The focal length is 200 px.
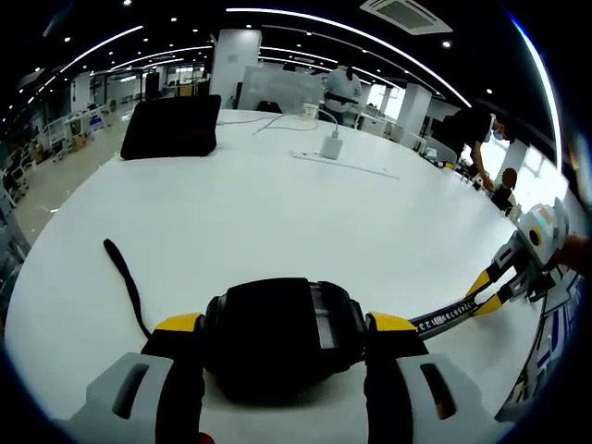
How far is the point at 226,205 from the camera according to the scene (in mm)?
250

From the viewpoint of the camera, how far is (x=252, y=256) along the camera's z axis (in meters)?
0.197

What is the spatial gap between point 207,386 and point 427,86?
7465 mm

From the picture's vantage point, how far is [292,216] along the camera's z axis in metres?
0.257

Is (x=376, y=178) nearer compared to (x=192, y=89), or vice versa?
(x=376, y=178)

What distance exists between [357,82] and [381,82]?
4858mm

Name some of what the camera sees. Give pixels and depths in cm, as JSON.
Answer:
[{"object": "black strap", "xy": [129, 280], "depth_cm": 13.4}]

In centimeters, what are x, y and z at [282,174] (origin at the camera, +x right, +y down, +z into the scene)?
(-1.5, -9.4, 34.5)

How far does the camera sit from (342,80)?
2.052 meters

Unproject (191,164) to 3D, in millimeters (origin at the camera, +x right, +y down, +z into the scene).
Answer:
(-189, -118, 324)

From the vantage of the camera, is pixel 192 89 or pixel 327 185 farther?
pixel 192 89

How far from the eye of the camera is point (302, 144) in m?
0.507

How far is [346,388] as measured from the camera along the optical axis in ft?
0.363

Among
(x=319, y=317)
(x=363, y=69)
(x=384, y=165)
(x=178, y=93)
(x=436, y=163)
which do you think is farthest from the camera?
(x=363, y=69)

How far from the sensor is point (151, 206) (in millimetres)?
221

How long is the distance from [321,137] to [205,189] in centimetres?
48.8

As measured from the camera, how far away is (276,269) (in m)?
0.190

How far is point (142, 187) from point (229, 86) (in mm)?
4804
